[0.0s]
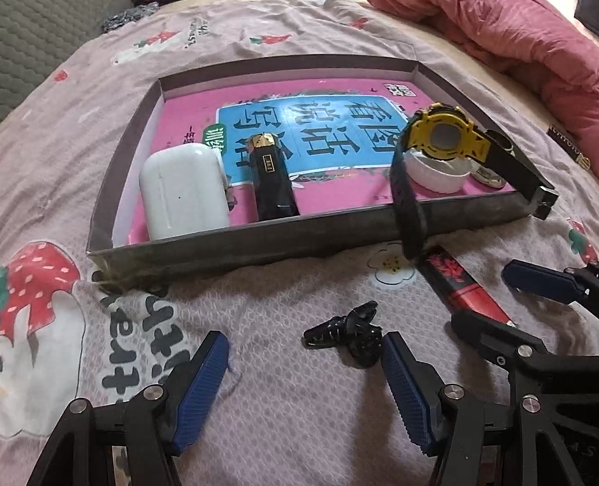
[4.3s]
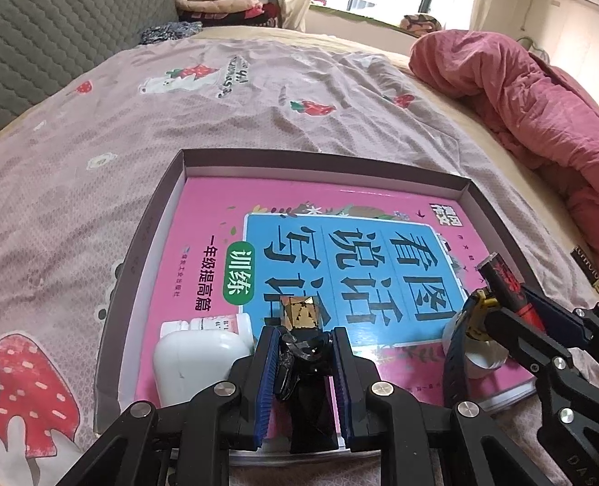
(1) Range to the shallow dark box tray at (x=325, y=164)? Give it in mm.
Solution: approx. 253 millimetres
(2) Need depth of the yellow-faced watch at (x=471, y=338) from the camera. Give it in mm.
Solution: approx. 153 millimetres
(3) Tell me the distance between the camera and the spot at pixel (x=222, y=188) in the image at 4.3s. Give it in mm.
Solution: approx. 236 millimetres
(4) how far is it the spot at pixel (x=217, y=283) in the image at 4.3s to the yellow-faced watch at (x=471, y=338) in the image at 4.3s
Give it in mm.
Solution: approx. 172 millimetres
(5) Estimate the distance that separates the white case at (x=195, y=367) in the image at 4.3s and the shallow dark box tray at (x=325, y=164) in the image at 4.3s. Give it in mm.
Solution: approx. 207 millimetres
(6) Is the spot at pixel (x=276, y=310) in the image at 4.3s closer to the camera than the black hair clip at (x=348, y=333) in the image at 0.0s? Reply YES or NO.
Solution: NO
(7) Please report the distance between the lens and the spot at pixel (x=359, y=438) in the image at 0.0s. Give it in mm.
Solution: approx. 100 millimetres
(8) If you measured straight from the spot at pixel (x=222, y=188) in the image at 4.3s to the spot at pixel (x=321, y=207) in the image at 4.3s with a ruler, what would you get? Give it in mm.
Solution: approx. 88 millimetres
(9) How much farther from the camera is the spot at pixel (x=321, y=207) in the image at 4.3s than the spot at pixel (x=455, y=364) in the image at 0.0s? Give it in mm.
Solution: 120 millimetres
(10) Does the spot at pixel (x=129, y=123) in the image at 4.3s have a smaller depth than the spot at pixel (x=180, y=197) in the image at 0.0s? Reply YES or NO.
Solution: NO
